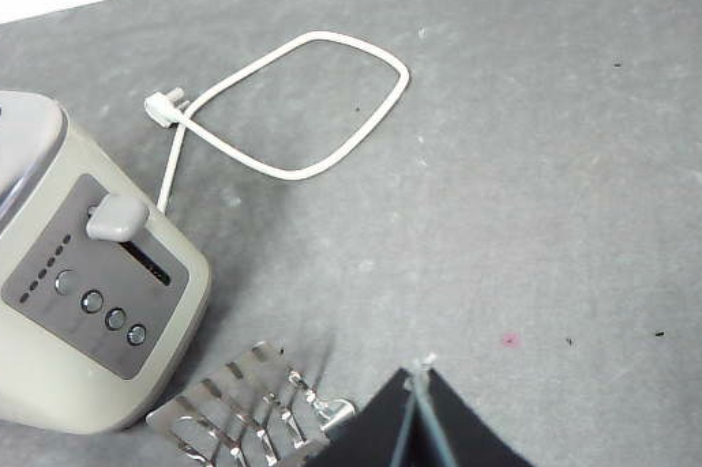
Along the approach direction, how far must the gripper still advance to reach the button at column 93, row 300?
approx. 20.3 cm
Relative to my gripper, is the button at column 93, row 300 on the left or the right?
left
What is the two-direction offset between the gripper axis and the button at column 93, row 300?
18.8 cm to the left, 7.5 cm down
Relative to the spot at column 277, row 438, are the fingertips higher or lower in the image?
higher
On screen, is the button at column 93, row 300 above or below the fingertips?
above
